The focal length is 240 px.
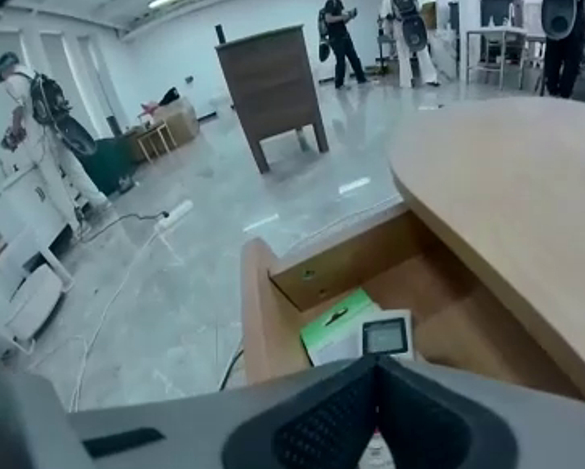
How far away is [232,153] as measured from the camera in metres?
2.204

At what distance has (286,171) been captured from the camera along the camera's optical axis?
146.2 centimetres

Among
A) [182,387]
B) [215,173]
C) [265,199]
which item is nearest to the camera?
[182,387]

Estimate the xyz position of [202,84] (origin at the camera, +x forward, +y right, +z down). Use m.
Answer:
(5.344, -2.272, -3.389)

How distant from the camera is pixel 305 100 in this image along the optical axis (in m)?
1.333

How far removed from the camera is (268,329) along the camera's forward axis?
164 millimetres

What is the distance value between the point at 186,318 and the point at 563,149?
3.235 feet

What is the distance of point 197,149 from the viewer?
9.757 ft

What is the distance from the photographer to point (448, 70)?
2776 mm

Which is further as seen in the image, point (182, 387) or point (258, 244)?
point (182, 387)

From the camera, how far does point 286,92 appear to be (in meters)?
1.291

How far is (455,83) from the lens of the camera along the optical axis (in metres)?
2.627

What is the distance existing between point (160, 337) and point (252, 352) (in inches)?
32.13

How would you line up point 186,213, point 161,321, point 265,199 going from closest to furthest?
point 161,321, point 265,199, point 186,213

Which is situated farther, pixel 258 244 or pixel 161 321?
pixel 161 321

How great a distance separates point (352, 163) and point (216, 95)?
5.429m

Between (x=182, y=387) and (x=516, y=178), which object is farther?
(x=182, y=387)

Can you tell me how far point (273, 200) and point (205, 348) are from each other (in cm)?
74.8

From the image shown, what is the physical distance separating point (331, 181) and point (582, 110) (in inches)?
41.73

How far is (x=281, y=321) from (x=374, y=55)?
268.36 inches

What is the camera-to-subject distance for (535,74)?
1653 mm

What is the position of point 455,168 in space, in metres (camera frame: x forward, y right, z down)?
(0.159, 0.125, -0.055)

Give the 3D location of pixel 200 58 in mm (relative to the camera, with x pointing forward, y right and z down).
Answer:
(5020, -2323, -3873)
